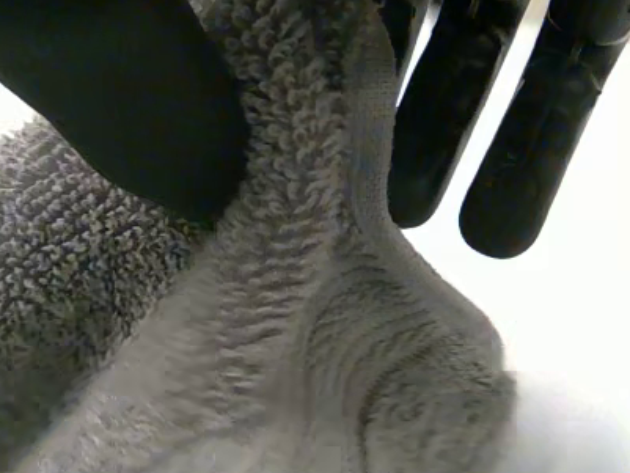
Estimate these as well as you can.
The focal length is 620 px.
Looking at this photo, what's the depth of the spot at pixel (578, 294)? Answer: 32.0 centimetres, roughly.
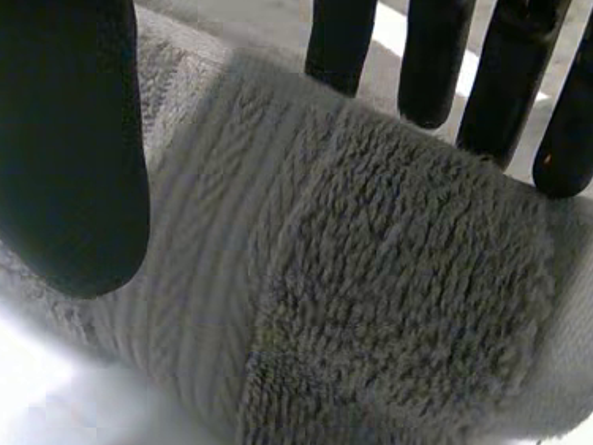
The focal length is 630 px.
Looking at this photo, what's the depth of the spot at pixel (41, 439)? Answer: 13.0 centimetres, roughly.
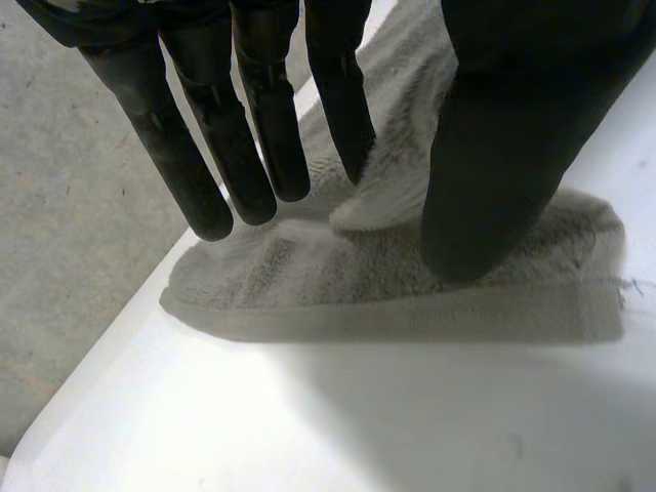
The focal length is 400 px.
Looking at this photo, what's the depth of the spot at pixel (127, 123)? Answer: 55.7 centimetres, roughly.
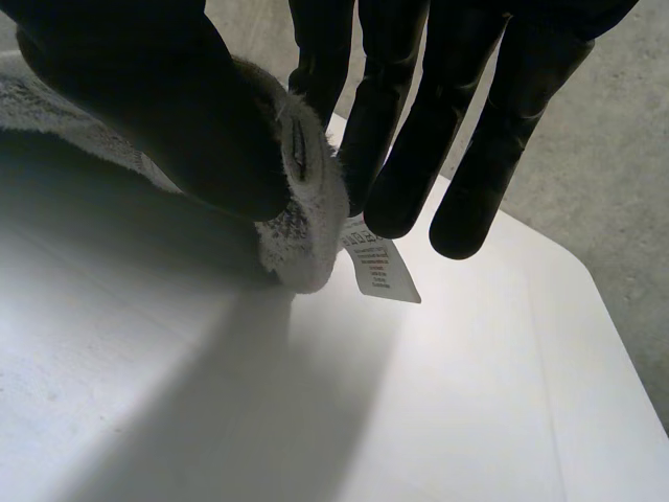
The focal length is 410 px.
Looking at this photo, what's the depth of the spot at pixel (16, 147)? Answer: 26.4 centimetres, roughly.
